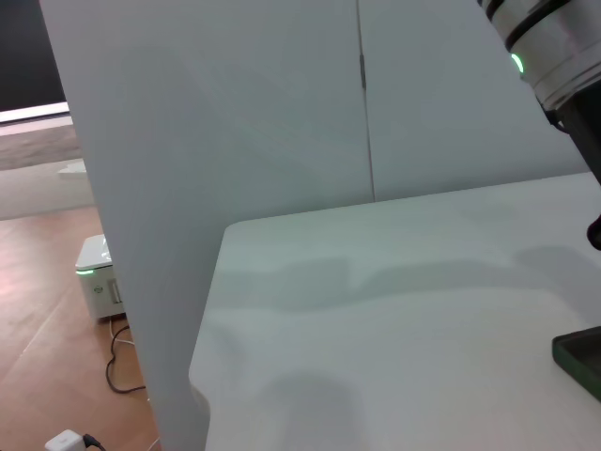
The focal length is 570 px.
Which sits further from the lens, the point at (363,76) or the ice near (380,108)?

I don't see any ice in this image.

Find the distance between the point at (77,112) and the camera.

29 inches.

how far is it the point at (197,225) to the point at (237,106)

7 inches.

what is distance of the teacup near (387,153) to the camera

I don't see any teacup in this image.

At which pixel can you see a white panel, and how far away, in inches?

(189,189), 31 inches

